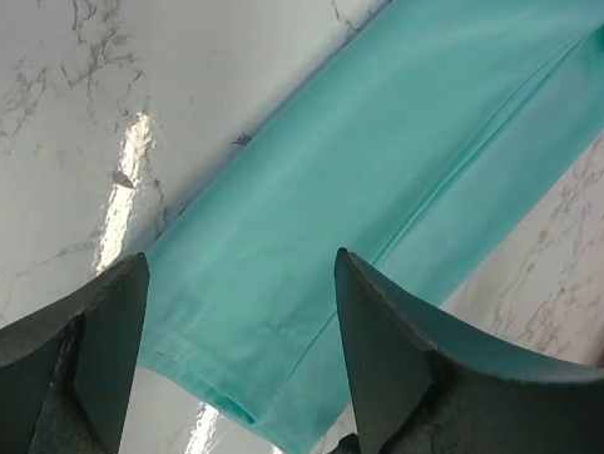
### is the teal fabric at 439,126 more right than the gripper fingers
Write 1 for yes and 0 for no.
1

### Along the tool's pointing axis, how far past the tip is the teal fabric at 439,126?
15.1 centimeters or so.

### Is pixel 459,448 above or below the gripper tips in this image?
In the image, pixel 459,448 is below the gripper tips.

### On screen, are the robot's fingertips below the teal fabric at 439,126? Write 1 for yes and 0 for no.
1.

